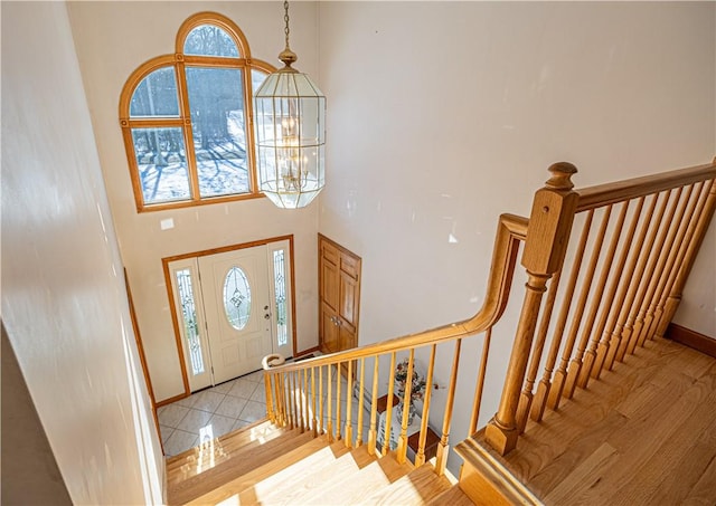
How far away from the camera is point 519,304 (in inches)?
118

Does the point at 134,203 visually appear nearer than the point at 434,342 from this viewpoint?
No

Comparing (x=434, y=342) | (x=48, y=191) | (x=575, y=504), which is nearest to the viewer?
(x=48, y=191)

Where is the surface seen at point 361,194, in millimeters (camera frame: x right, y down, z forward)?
(45, -663, 4660)

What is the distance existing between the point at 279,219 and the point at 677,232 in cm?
436

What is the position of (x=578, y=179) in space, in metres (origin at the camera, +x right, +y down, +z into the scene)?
(1.39, -0.47, 2.58)

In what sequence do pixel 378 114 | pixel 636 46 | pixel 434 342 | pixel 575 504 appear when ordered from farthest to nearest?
1. pixel 378 114
2. pixel 636 46
3. pixel 434 342
4. pixel 575 504

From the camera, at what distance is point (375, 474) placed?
6.45 feet

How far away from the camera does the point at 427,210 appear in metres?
3.76

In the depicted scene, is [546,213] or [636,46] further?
[636,46]

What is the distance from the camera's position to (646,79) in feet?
7.20

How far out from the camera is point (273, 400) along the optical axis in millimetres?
4895

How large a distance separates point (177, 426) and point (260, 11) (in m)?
4.89

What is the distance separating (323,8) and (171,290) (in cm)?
375

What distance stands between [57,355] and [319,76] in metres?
4.89

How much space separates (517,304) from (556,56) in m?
1.68

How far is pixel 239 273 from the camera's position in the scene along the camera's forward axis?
5.39 m

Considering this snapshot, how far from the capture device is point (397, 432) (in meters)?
4.09

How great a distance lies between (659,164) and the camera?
2.21 m

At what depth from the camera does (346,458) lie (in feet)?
8.01

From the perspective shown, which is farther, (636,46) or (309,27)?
(309,27)

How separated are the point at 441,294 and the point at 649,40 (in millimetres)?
2321

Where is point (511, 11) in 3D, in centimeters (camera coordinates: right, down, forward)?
(104, -163, 276)
